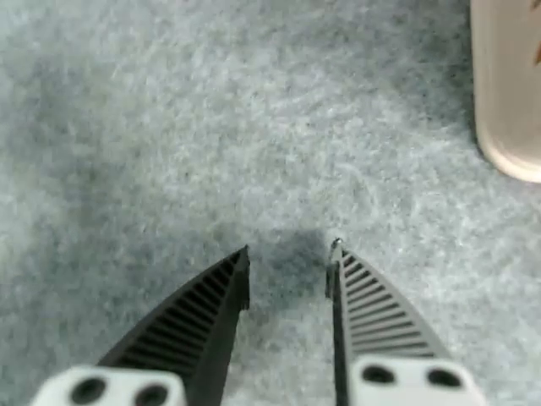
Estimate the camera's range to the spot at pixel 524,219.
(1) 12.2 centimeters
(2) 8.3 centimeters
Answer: 1
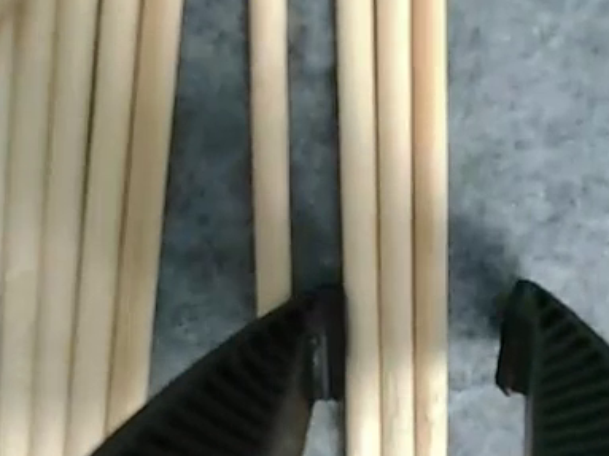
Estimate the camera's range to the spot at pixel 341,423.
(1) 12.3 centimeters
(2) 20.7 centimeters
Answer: 1
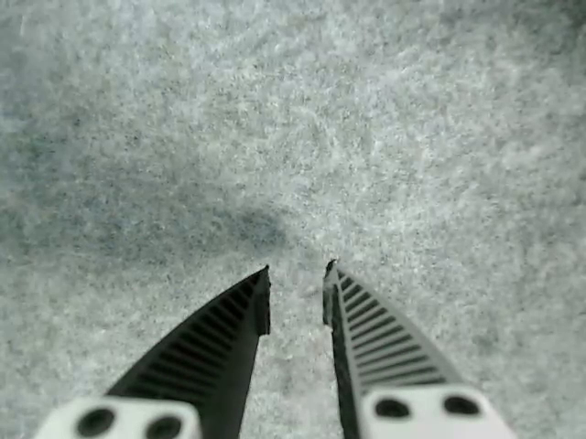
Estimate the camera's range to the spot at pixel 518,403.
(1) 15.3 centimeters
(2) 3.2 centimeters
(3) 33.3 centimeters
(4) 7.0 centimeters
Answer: 1
